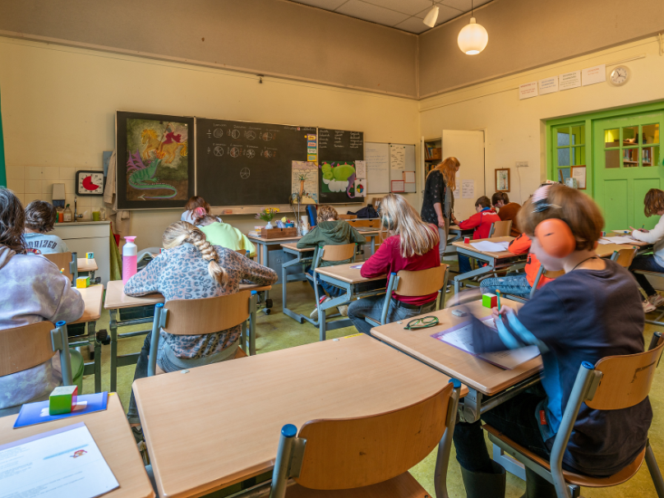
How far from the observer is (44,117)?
5138 mm

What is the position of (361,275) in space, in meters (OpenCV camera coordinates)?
(0.19, 0.16, 2.72)

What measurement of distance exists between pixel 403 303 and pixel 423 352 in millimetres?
1264

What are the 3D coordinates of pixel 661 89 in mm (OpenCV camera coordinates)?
(3508, -1695, 4504)

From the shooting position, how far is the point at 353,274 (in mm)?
2787

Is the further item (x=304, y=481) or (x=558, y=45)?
(x=558, y=45)

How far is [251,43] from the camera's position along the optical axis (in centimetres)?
618

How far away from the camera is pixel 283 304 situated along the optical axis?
4.71 metres

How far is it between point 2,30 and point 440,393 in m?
5.88

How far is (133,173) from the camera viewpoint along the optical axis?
5.47m

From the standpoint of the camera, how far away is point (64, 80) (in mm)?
5196

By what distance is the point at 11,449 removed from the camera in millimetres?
916

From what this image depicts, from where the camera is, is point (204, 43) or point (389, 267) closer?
point (389, 267)

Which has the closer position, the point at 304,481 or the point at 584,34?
the point at 304,481

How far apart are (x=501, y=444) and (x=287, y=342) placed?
2.37 metres

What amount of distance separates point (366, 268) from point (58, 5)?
4.74 meters

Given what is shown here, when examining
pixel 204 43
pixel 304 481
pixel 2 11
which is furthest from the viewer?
pixel 204 43

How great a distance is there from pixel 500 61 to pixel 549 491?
6.05 meters

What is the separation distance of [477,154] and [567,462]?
588cm

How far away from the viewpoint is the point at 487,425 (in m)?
1.39

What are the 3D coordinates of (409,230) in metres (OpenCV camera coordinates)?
(0.46, -0.11, 2.59)

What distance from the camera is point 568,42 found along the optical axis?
530cm

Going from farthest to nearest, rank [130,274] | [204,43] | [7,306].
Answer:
1. [204,43]
2. [130,274]
3. [7,306]
